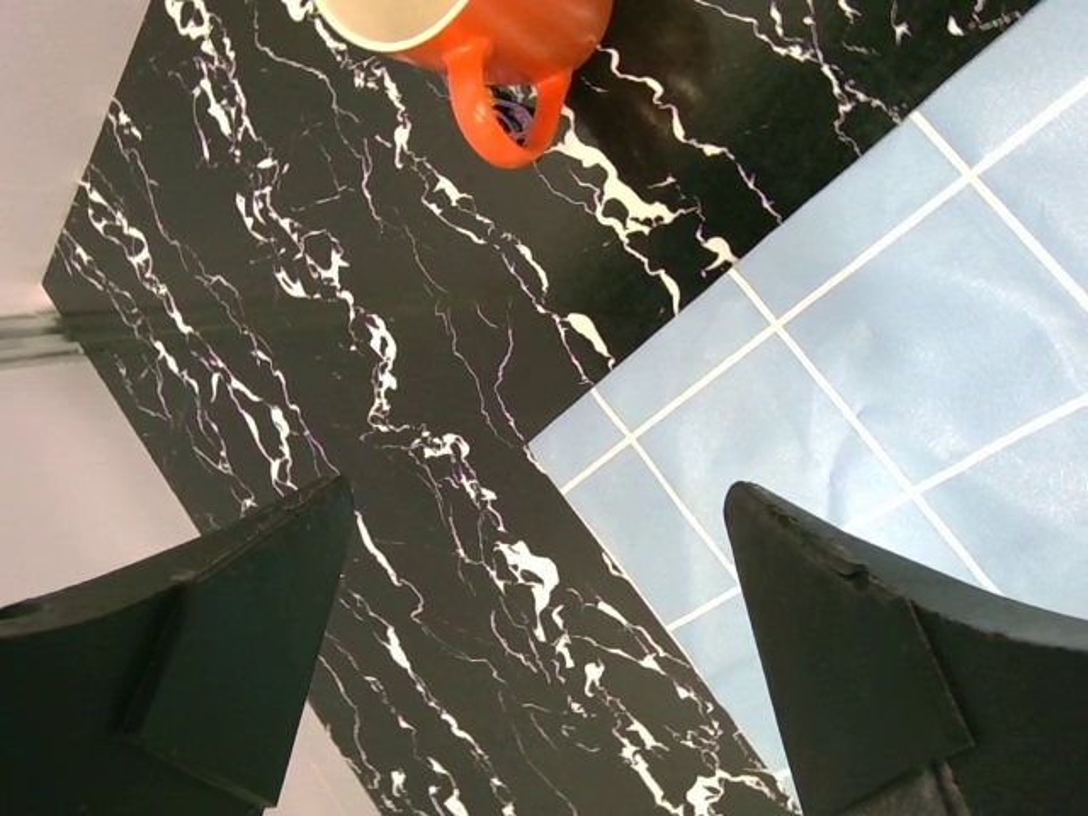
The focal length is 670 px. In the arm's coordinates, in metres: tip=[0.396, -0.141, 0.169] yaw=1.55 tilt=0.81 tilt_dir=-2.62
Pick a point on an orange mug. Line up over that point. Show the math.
Orange mug: at (485, 43)
Spot straight below the gripper: (714, 398)
Offset right in the image ≈ -0.059 m
Offset up in the image ≈ 0.124 m
Image right, in the arm's axes = (cos(yaw), sin(yaw)) = (cos(1.55), sin(1.55)) = (0.021, 1.000)
Image up, in the arm's axes = (-sin(yaw), cos(yaw)) = (-1.000, 0.021)
Move = offset right * image right + offset up * image up = -0.059 * (0.021, 1.000) + 0.124 * (-1.000, 0.021) = (-0.125, -0.056) m
Goal = tip + move = (0.396, -0.141) + (-0.125, -0.056) = (0.271, -0.197) m
Length of the move = sqrt((-0.125)^2 + (-0.056)^2) = 0.137 m
Lined up to begin with (within 0.02 m)? 0.137 >= 0.02, so no
